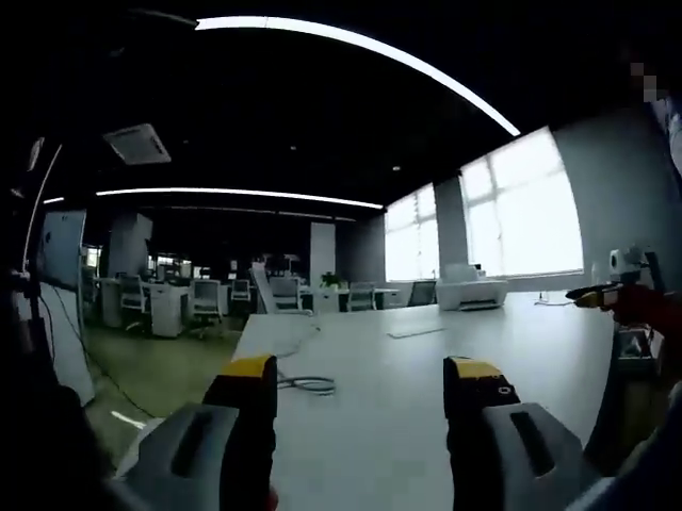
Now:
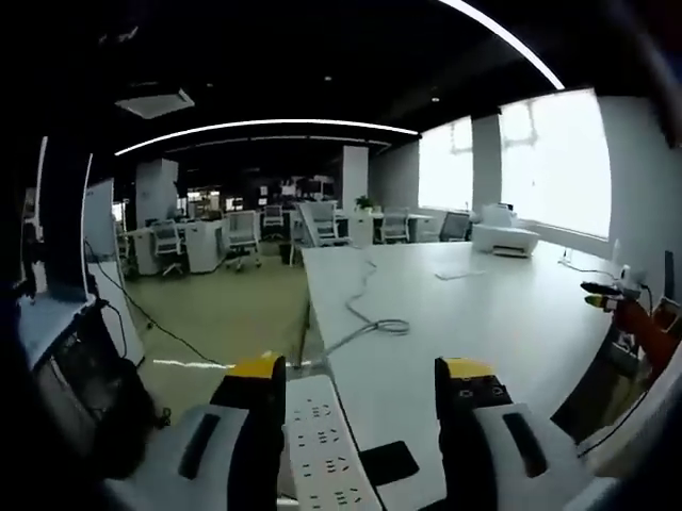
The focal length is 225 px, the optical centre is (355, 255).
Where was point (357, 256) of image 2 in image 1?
[305, 321]
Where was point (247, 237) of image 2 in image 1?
[211, 307]
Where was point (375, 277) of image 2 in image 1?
[316, 339]
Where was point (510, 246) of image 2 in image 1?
[479, 300]
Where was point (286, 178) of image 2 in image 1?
[257, 255]
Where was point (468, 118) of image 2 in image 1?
[430, 185]
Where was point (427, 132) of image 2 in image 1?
[392, 205]
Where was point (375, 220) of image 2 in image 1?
[341, 296]
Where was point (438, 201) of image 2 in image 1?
[405, 274]
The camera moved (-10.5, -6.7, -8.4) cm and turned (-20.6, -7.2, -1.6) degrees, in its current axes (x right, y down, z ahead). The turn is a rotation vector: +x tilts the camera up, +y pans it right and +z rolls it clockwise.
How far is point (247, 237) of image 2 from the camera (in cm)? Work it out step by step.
Same point in image 1: (211, 307)
Lens distortion: too large to triangulate
Estimated depth: about 314.1 cm
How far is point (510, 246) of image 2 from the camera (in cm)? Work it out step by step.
Same point in image 1: (479, 300)
Lens distortion: too large to triangulate
Estimated depth: about 112.4 cm
